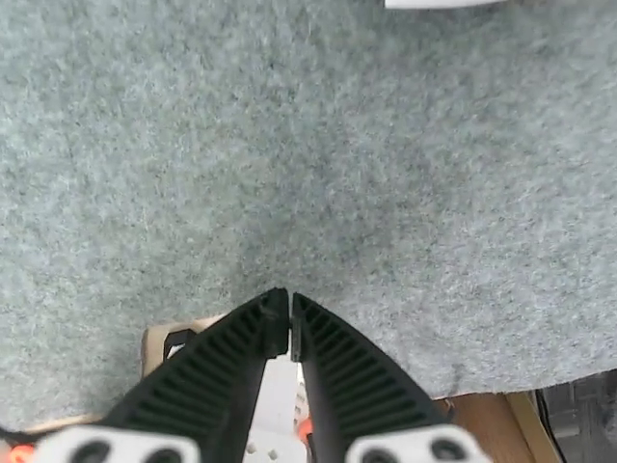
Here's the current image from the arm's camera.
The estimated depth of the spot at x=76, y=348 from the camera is 25 cm.
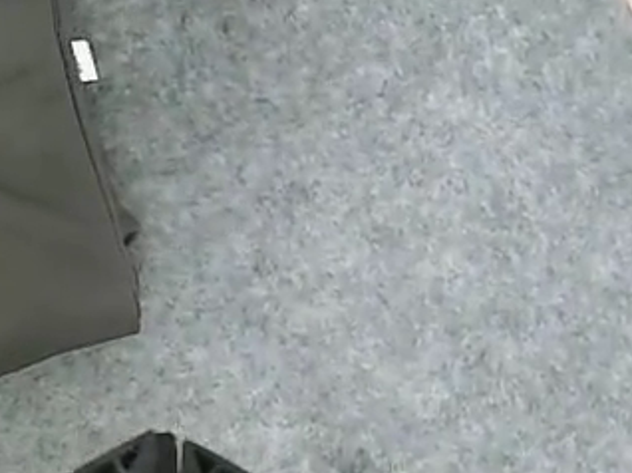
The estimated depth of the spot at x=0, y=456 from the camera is 28 cm.
